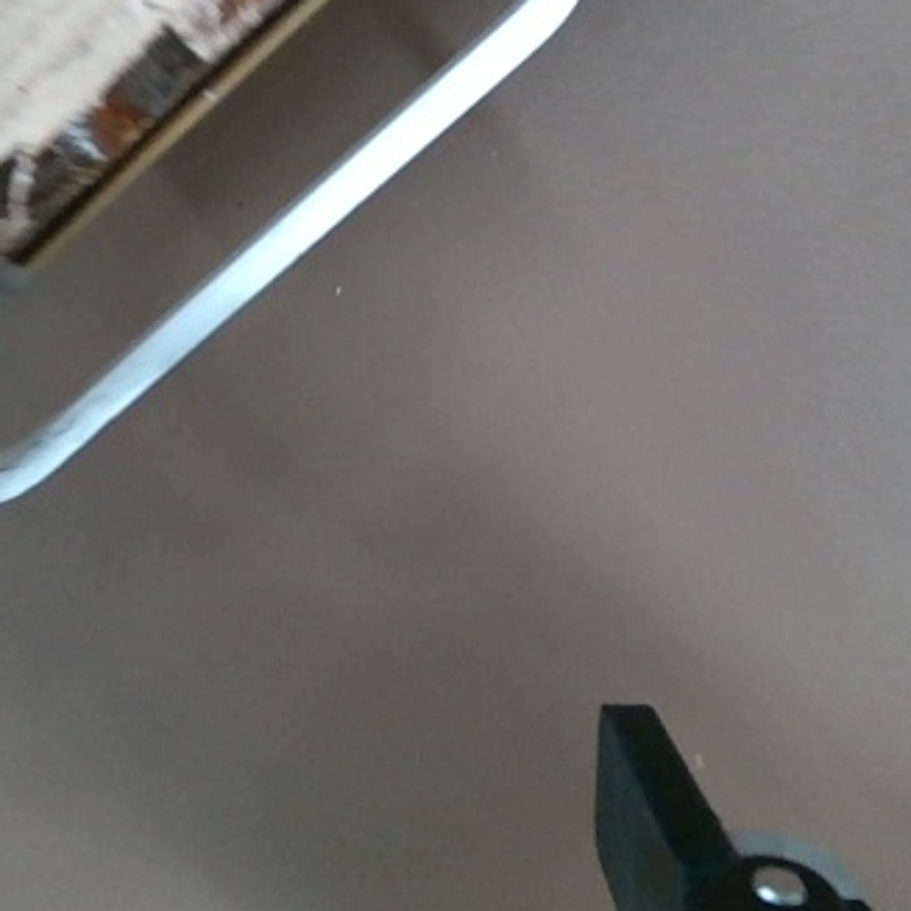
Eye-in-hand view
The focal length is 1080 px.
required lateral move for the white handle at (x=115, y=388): Left.
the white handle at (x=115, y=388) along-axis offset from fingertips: 0.052 m.
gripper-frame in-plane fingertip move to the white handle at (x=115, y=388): Left: 0.036 m / up: 0.046 m.
